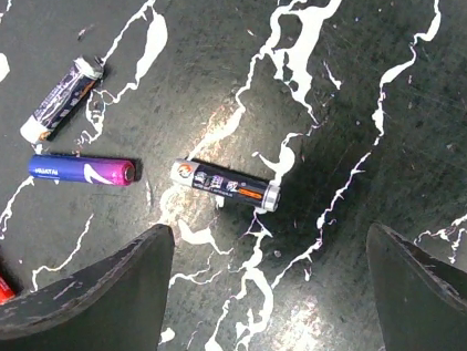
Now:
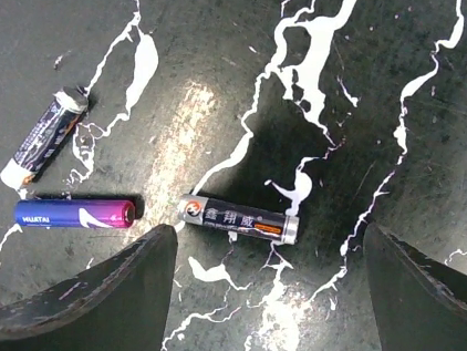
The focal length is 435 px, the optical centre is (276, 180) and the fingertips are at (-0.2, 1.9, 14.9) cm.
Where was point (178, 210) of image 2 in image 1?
[171, 172]
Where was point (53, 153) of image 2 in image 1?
[68, 114]
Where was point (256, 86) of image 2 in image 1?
[251, 66]
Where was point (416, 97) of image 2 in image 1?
[394, 84]
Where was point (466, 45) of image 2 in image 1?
[442, 39]
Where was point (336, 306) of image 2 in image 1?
[310, 277]
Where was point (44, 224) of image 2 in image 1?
[53, 176]
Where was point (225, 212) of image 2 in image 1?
[213, 176]
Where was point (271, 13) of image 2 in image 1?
[269, 1]
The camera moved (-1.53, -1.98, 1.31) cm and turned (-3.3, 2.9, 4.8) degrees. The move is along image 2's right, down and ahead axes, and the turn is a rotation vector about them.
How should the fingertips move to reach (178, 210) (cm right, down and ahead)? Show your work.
Match in image 1: (171, 172)
Lens distortion: small
Without the rotation = (171, 172) rotated by (3.3, -2.9, -4.8) degrees = (146, 157)
Shift in y = 157 - 210 = -53 px
Pixels from centre = 157 - 180 = -23 px
Depth = (focal length * move down - pixels from centre * move ahead) / shift = (435 * (-1.98) - (-23) * 1.31) / (-53) = (-861.3 - (-30.13)) / (-53) = -831.17 / (-53) = 15.7 cm
Right of the camera = (x - centre x) * depth / focal length = (178 - 276) * 15.7 / 435 = -3.5 cm
Down from the camera = (y - centre y) * depth / focal length = (210 - 180) * 15.7 / 435 = 1.1 cm
Offset = (right, down, depth) - fingertips = (-3.5, 1.1, 15.7) - (-0.2, 1.9, 14.9) = (-3.3, -0.8, 0.8) cm
If I closed now, would that point be between the fingertips? maybe
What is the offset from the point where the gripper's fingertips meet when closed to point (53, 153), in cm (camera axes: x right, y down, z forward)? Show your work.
Match in image 1: (68, 114)
Lens distortion: small
Without the rotation = (68, 114) rotated by (3.3, -2.9, -4.8) degrees = (32, 105)
Shift in y = 105 - 153 = -48 px
Pixels from centre = 105 - 180 = -75 px
Depth = (focal length * move down - pixels from centre * move ahead) / shift = (435 * (-1.98) - (-75) * 1.31) / (-48) = (-861.3 - (-98.25)) / (-48) = -763.05 / (-48) = 15.9 cm
Right of the camera = (x - centre x) * depth / focal length = (53 - 276) * 15.9 / 435 = -8.2 cm
Down from the camera = (y - centre y) * depth / focal length = (153 - 180) * 15.9 / 435 = -1.0 cm
Offset = (right, down, depth) - fingertips = (-8.2, -1.0, 15.9) - (-0.2, 1.9, 14.9) = (-8.0, -2.9, 1.0) cm
If I closed now, would that point be between the fingertips? no
